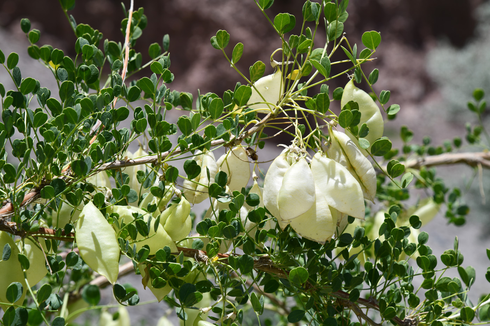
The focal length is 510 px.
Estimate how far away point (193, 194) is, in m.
0.41
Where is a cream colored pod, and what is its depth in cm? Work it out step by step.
Position in the image: (97, 243)
Edges: (84, 205), (112, 284)
Apparent size = sqrt((112 - 84)**2 + (284 - 205)**2) = 84 px
True size ~ 5.2 cm
Depth = focal length * true size / apparent size = 510 * 5.2 / 84 = 31.6 cm
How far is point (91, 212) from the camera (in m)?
0.32
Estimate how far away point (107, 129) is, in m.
0.37
